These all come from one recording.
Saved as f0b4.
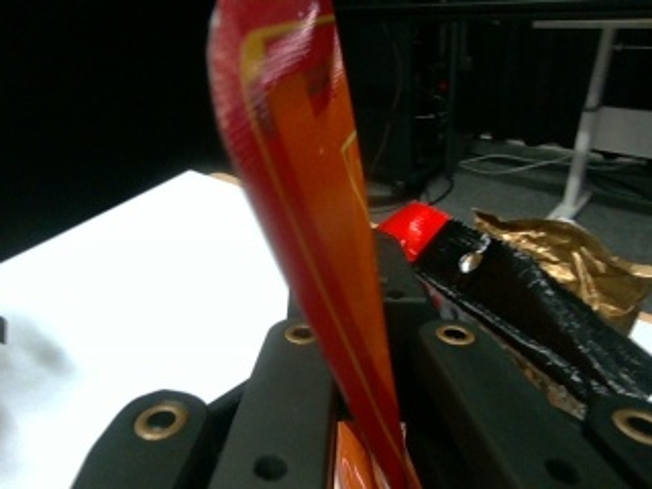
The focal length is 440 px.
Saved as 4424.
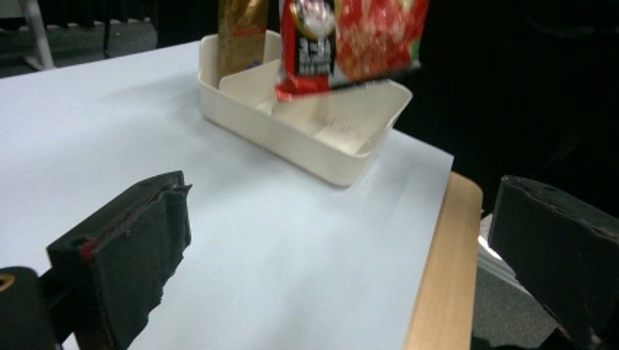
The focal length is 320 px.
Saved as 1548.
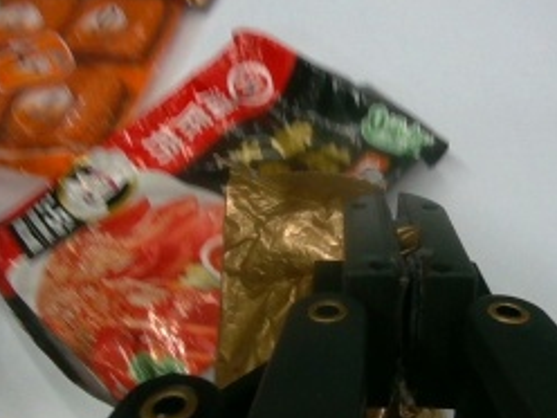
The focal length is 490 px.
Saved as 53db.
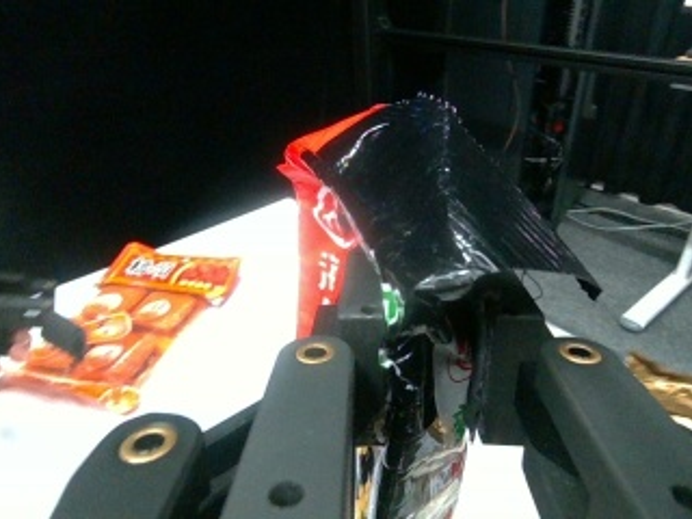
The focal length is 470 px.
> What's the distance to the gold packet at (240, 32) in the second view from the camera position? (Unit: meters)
0.37
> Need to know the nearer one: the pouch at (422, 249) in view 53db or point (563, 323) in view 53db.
pouch at (422, 249) in view 53db
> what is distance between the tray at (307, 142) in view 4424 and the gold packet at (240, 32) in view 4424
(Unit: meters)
0.16
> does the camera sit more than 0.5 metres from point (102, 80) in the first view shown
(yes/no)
yes
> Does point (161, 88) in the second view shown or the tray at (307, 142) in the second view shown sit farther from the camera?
point (161, 88) in the second view shown
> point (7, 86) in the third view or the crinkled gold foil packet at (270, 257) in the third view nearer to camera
crinkled gold foil packet at (270, 257) in the third view
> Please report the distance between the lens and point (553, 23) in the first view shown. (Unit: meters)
1.00
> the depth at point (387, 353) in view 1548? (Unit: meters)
0.08
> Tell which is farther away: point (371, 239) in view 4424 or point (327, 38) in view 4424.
point (371, 239) in view 4424
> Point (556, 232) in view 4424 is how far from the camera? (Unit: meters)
0.07
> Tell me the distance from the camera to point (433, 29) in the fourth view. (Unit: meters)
1.38
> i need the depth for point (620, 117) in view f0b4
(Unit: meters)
1.45
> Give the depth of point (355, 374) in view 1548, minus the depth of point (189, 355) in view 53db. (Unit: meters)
-0.46
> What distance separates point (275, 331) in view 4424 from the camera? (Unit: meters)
0.22
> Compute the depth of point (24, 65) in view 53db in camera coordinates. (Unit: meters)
0.98
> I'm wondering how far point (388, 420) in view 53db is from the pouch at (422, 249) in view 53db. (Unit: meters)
0.03
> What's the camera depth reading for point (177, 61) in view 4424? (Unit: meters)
0.51
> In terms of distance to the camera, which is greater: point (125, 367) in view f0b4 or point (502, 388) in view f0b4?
point (125, 367) in view f0b4
